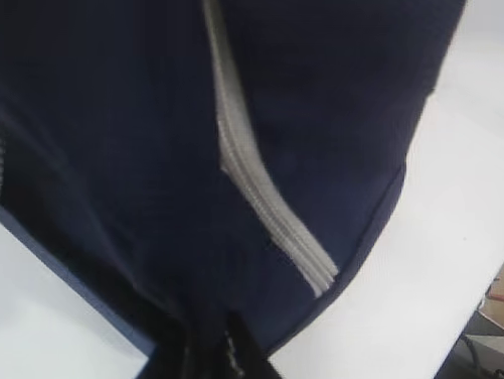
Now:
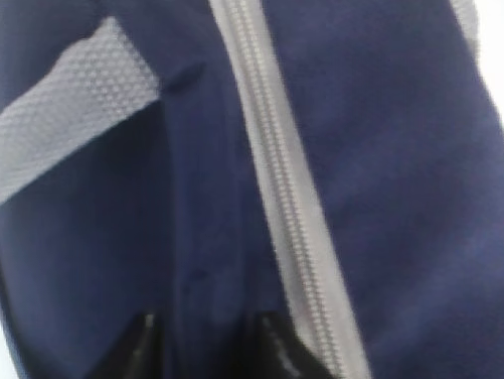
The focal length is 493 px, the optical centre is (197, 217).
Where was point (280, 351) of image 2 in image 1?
on the gripper
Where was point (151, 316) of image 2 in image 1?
on the gripper
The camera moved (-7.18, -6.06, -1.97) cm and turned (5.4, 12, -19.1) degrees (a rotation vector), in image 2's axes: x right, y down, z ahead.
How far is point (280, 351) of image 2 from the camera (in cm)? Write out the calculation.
In image 1: it moves with the camera, so can't triangulate
Depth: about 9.5 cm
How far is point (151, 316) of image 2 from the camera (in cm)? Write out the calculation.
In image 1: it moves with the camera, so can't triangulate
Depth: about 11.2 cm
